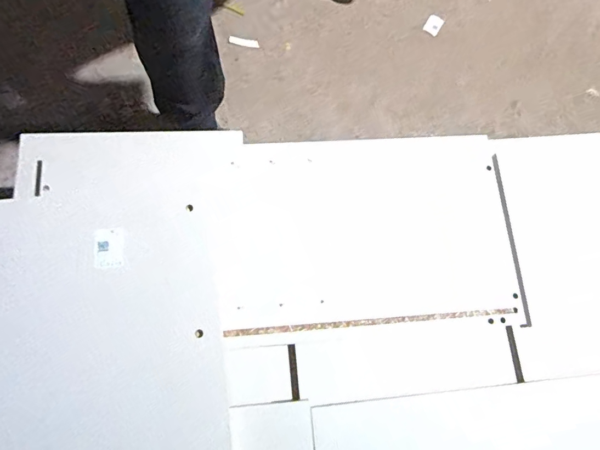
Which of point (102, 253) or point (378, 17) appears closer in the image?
point (102, 253)

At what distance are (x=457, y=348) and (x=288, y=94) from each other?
752 mm

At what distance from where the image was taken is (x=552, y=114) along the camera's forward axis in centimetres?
119.9

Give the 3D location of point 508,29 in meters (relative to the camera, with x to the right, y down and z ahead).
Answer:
(0.606, -0.568, 1.268)

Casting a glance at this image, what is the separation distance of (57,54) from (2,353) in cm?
87.7

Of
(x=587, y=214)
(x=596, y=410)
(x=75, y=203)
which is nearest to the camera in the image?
(x=75, y=203)

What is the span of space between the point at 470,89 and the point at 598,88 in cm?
39.0

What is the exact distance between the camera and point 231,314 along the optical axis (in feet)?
2.153

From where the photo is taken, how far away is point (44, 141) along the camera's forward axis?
2.403 feet

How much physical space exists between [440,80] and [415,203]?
23.06 inches

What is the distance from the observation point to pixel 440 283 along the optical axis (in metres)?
0.704

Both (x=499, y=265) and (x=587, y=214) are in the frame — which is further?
(x=587, y=214)

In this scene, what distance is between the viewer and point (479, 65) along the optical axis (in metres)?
1.210

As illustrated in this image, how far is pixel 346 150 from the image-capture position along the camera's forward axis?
755 mm

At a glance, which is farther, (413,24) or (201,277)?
(413,24)

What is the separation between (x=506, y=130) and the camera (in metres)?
1.155

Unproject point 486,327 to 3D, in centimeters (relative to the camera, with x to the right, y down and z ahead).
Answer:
(29.4, 16.2, 68.7)

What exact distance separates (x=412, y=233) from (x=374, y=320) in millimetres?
165

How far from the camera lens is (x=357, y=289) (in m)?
0.689

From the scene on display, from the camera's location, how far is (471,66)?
1.205 m

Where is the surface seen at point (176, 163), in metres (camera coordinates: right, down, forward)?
(-0.207, -0.103, 0.727)

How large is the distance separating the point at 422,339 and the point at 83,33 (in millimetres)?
1213

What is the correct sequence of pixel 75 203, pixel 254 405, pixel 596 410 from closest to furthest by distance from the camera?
1. pixel 254 405
2. pixel 75 203
3. pixel 596 410
